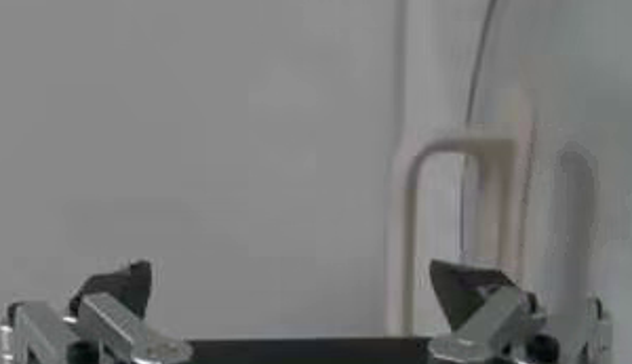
The range from the camera to the handle at (496,207) is 0.368 m.
A straight line from the handle at (496,207) to the surface at (380,240) would be 0.308 m long.
The surface at (540,112) lies at roughly 0.319 m from the camera.
The surface at (133,217) is at a depth of 0.650 m.
